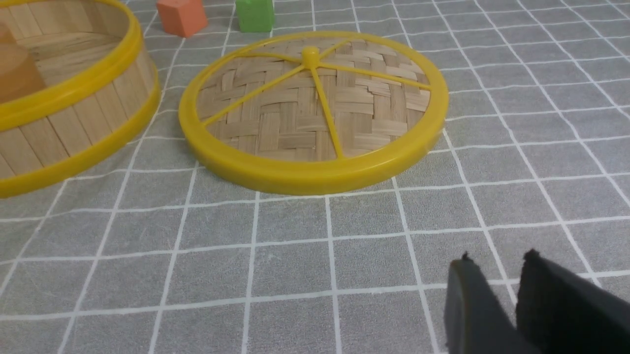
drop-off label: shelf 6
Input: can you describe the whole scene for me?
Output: a round woven lid with a yellow rim and yellow spokes lies on a grey surface with a white grid pattern. to the left is part of a matching basket with something brownish inside, and a reddish block and a green block sit near the top edge. dark gripper fingers poke in at the bottom right.
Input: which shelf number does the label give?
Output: shelf 6
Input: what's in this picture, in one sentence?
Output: a woven lid and a matching basket with yellow trim sit on a grey gridded surface, with a couple of small colored blocks behind them and a dark gripper at the corner.
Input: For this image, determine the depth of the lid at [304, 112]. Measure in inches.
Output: 13.3 inches
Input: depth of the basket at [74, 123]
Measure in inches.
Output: 12.8 inches
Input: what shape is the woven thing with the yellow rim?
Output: round and flat, like a disc
